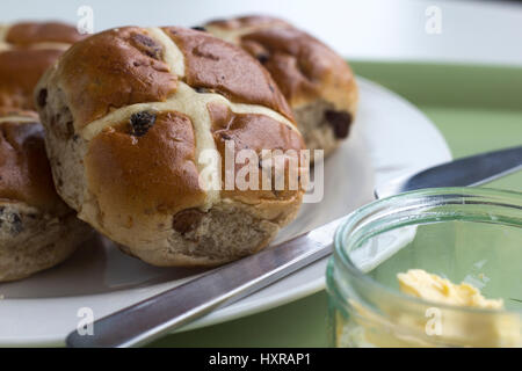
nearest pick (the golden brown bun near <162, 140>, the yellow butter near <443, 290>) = The yellow butter
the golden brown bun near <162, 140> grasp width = 8 centimetres
